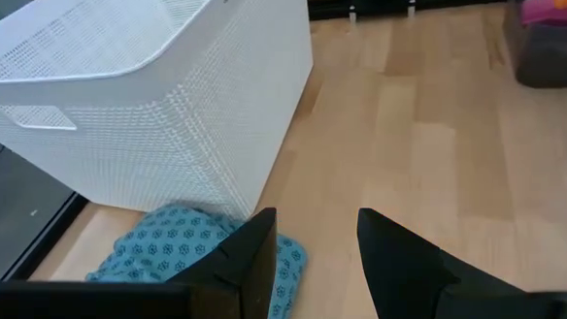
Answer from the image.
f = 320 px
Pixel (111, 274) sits 11.8 in from the camera.
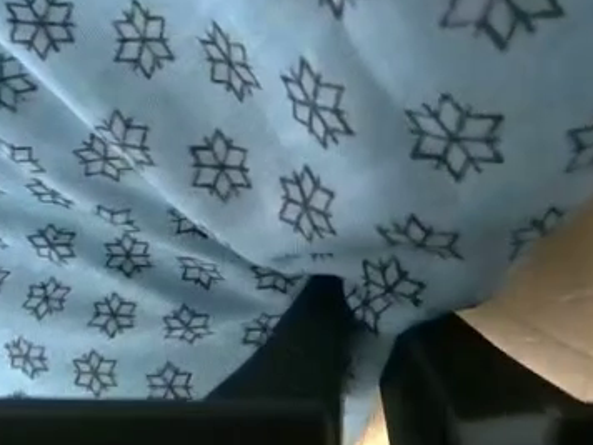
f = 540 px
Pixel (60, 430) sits 1.4 in from the camera.
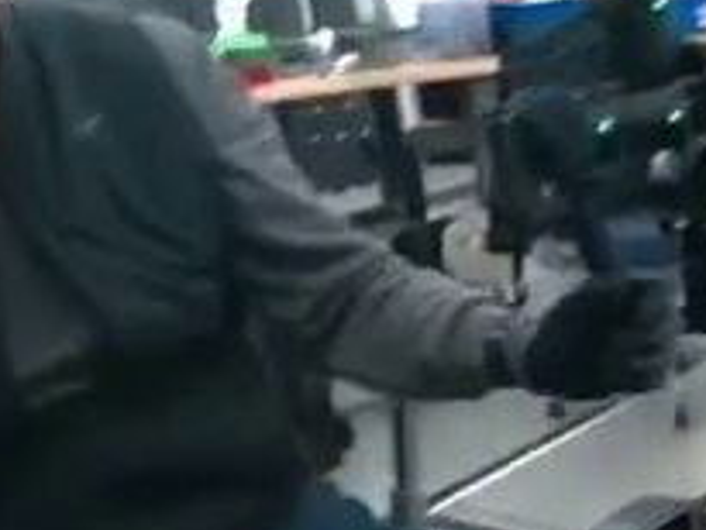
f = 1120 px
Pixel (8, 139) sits 30.6 in from the camera.
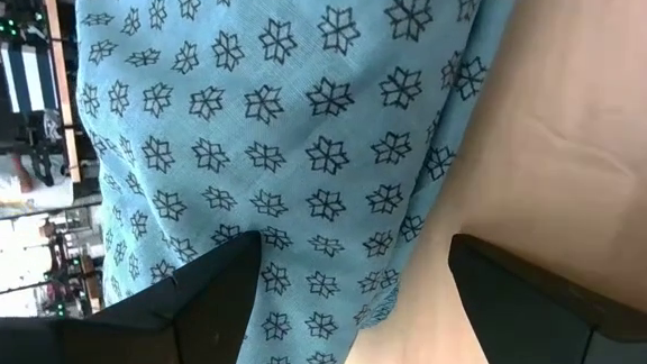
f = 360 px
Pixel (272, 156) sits 3.7 in from the camera.
